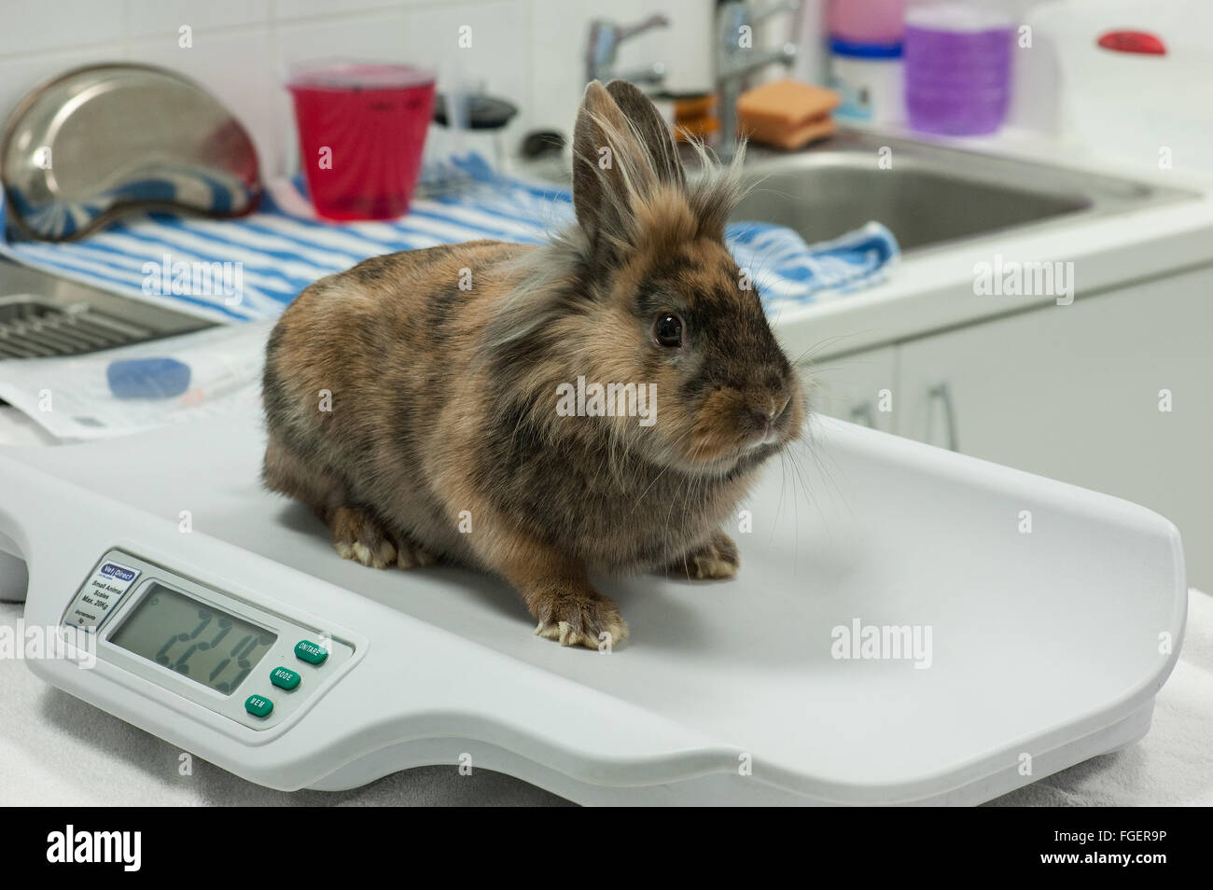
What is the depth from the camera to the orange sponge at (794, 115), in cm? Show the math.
Edges: (737, 104), (838, 104)
True size parallel to the image plane ≈ 15.9 cm
Size in the image = 838 − 737 = 101 px
Focal length ≈ 1470 px
Depth = focal length × true size ÷ size in the image = 1470 × 15.9 ÷ 101 = 231.4 cm
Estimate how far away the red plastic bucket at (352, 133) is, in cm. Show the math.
Edges: (360, 63), (360, 221)
True size parallel to the image plane ≈ 20.3 cm
Size in the image = 221 − 63 = 158 px
Depth = focal length × true size ÷ size in the image = 1470 × 20.3 ÷ 158 = 188.9 cm
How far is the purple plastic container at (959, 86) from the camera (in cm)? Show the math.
Edges: (959, 28), (959, 137)
True size parallel to the image plane ≈ 17.1 cm
Size in the image = 137 − 28 = 109 px
Depth = focal length × true size ÷ size in the image = 1470 × 17.1 ÷ 109 = 230.6 cm
